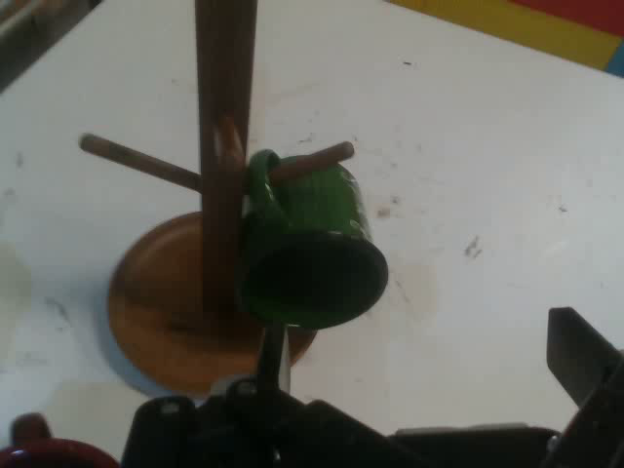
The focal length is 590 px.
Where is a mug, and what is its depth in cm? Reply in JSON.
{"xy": [315, 272], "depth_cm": 38.9}
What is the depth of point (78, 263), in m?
0.44
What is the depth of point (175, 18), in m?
0.62
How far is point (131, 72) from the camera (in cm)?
55.9
